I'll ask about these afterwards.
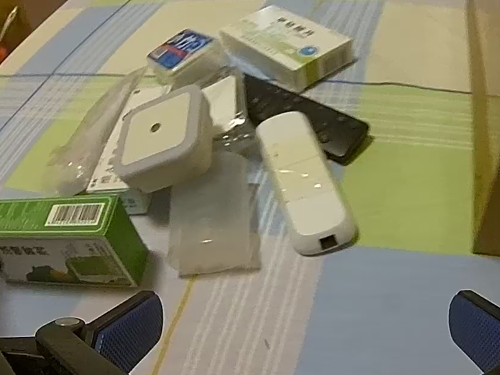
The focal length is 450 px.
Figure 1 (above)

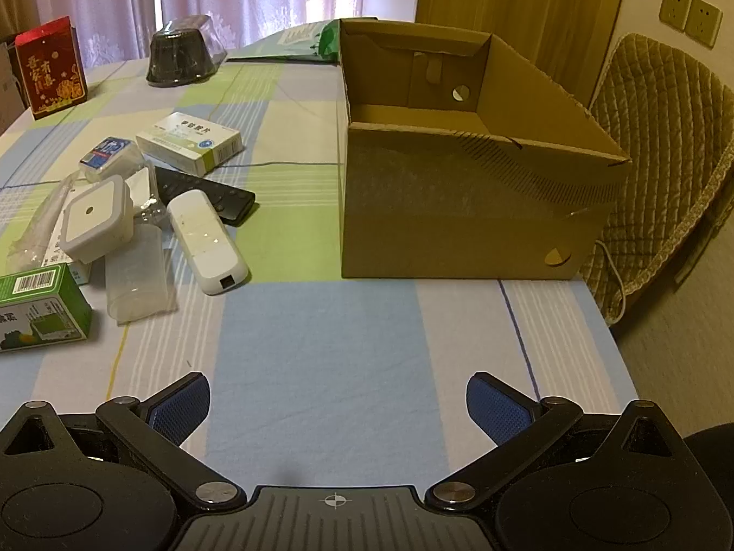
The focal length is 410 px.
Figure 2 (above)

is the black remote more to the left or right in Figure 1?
right

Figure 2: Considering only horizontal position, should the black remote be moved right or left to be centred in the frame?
right

